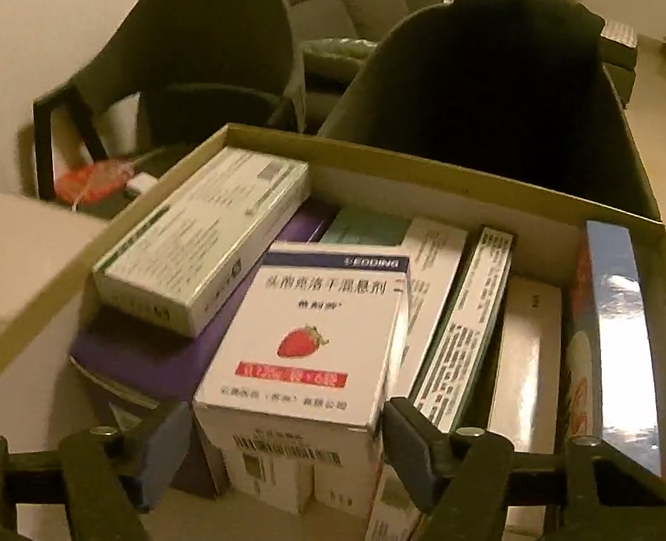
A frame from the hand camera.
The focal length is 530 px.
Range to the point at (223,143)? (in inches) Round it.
approx. 11 inches
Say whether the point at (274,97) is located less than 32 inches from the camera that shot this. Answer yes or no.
no
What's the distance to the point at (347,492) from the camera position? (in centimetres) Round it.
approx. 22 centimetres
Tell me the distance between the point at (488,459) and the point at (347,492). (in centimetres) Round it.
approx. 15 centimetres
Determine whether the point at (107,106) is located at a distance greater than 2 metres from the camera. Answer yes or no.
no
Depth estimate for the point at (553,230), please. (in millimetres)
approx. 253 millimetres
